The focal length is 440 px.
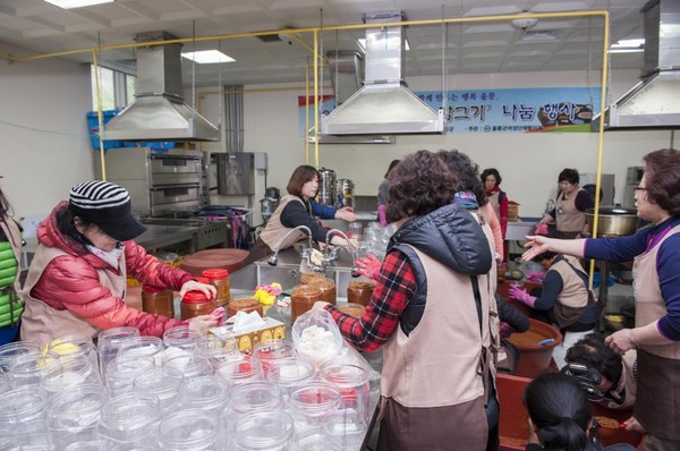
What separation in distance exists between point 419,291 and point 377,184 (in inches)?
252

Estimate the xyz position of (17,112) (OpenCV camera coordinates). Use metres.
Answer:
(-3.98, -1.39, 5.45)

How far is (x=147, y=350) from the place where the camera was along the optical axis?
133 cm

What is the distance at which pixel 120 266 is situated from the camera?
184cm

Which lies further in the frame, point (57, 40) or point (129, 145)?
point (129, 145)

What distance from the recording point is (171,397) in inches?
43.6

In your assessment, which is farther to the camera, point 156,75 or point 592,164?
point 592,164

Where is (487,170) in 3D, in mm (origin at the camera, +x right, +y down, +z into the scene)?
(2058, -765, 6137)

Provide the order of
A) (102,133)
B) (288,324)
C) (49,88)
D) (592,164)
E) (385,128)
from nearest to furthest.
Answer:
(288,324), (385,128), (102,133), (49,88), (592,164)

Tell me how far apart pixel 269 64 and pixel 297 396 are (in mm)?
6070

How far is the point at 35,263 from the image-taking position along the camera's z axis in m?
1.62

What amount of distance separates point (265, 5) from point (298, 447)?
12.5 ft

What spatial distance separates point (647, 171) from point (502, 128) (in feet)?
18.5

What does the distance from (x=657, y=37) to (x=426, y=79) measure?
4.09 metres

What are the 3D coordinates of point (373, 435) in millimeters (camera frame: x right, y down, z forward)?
(142, 895, 1878)

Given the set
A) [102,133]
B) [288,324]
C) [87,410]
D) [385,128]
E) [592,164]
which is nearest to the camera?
[87,410]

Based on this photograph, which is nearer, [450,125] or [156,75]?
[156,75]

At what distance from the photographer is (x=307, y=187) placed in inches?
140

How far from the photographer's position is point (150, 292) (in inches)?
81.9

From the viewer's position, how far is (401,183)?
1.50 metres

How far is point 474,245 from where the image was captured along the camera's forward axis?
55.2 inches

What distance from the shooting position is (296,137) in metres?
8.03

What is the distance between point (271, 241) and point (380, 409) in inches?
86.7
